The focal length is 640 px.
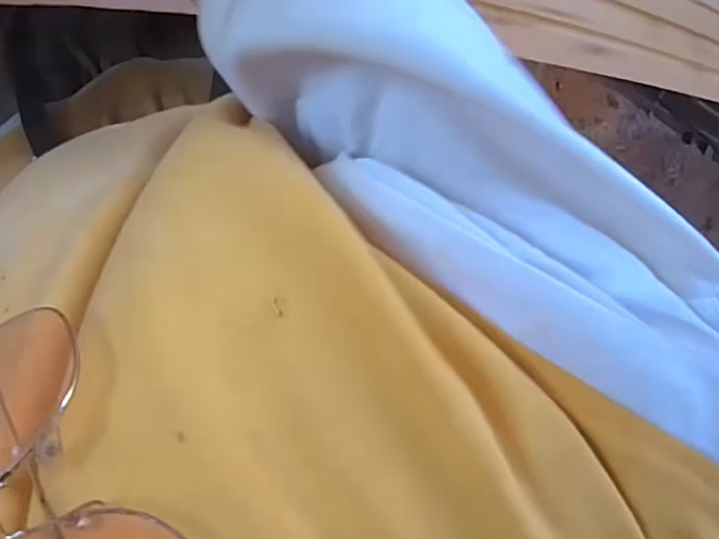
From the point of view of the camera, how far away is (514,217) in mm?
192

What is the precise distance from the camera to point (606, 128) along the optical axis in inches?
74.92

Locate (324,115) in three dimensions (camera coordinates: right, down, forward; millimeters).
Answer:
(-13, -61, 249)

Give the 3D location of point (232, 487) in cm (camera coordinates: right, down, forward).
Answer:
(-2.7, 5.0, 13.7)

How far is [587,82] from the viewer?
1.83 metres

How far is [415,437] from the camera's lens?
141mm

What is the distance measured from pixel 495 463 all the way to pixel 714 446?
5.3 centimetres

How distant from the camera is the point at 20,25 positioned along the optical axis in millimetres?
575

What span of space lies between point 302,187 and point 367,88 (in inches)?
2.42

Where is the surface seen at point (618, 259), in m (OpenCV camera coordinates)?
(0.080, -0.001, 0.184)

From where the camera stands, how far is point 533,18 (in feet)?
1.60

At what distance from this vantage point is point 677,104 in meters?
1.49

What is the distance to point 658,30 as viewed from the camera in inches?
22.59

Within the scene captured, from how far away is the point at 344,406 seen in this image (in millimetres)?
148
